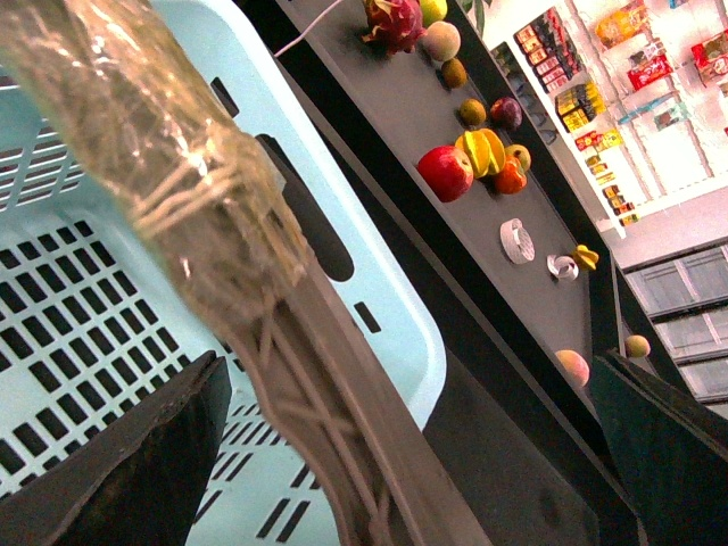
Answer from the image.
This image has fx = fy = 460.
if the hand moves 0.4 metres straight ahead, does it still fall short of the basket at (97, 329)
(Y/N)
N
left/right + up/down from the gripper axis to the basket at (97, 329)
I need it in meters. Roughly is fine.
0.20 to the left; 0.13 down
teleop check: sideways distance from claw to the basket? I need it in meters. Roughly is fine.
0.20 to the left
